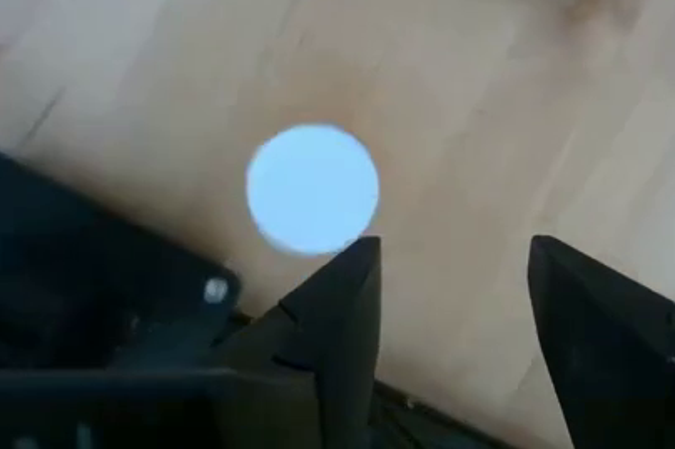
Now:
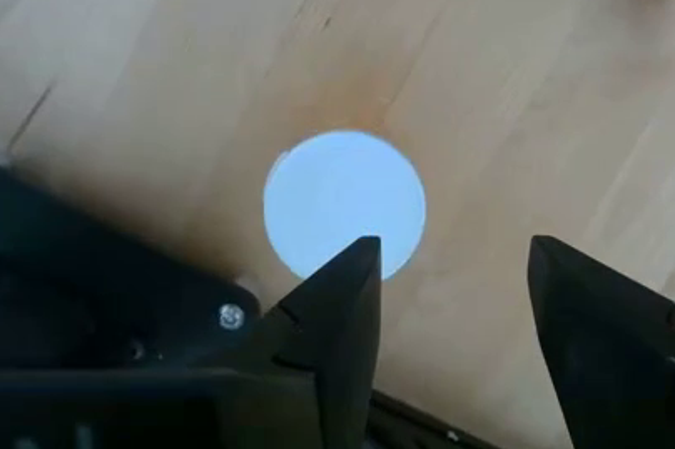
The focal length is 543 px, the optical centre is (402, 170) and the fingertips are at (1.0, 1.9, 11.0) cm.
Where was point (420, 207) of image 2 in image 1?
[376, 193]
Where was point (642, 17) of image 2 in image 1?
[567, 38]
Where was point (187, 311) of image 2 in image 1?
[176, 287]
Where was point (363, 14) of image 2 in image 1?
[333, 33]
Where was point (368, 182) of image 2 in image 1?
[333, 166]
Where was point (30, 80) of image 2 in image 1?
[43, 86]
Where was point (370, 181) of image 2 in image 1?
[334, 164]
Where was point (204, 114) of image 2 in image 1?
[195, 114]
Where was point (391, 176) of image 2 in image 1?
[353, 165]
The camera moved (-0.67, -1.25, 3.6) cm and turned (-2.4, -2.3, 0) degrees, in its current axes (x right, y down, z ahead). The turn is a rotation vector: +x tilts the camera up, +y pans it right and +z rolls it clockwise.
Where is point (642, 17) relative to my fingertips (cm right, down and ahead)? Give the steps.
Same point in image 1: (567, 38)
Lens distortion: small
Corrected for the turn = (567, 38) rotated by (2.4, 2.3, 0) degrees = (593, 12)
Shift in x = 593 - 642 = -49 px
Pixels from centre = 593 - 402 = 191 px
Depth = (focal length * move right - pixels from centre * move ahead) / shift = (543 * (-0.67) - 191 * 3.6) / (-49) = (-363.81 - 687.6) / (-49) = -1051.41 / (-49) = 21.5 cm
Right of the camera = (x - centre x) * depth / focal length = (642 - 402) * 21.5 / 543 = 9.5 cm
Down from the camera = (y - centre y) * depth / focal length = (17 - 170) * 21.5 / 543 = -6.1 cm
Offset = (right, down, depth) - fingertips = (9.5, -6.1, 21.5) - (1.0, 1.9, 11.0) = (8.5, -8.0, 10.5) cm
Between the fingers? no
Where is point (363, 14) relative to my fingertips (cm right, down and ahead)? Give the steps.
Same point in image 1: (333, 33)
Lens distortion: small
Corrected for the turn = (333, 33) rotated by (2.4, 2.3, 0) degrees = (354, 9)
Shift in x = 354 - 363 = -9 px, too small to triangulate
Depth: about 20.2 cm
Right of the camera = (x - centre x) * depth / focal length = (363 - 402) * 20.2 / 543 = -1.5 cm
Down from the camera = (y - centre y) * depth / focal length = (14 - 170) * 20.2 / 543 = -5.8 cm
Offset = (right, down, depth) - fingertips = (-1.5, -5.8, 20.2) - (1.0, 1.9, 11.0) = (-2.5, -7.7, 9.2) cm
Between the fingers? no
